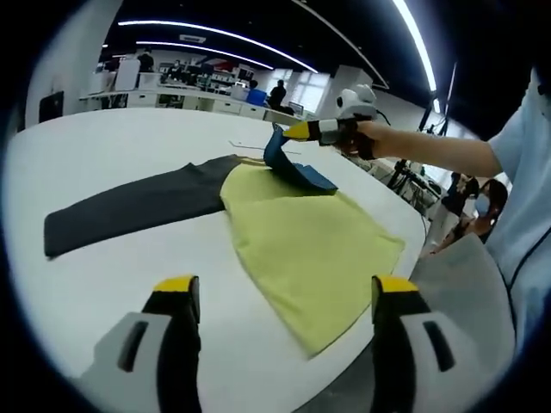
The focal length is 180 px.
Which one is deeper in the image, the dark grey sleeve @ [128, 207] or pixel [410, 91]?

pixel [410, 91]

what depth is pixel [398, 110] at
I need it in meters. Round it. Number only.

3.79

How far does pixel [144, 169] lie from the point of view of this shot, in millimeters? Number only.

285

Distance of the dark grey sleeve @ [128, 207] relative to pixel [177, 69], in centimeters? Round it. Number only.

618

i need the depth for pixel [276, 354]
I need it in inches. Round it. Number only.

5

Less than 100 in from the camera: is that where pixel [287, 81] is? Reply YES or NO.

NO

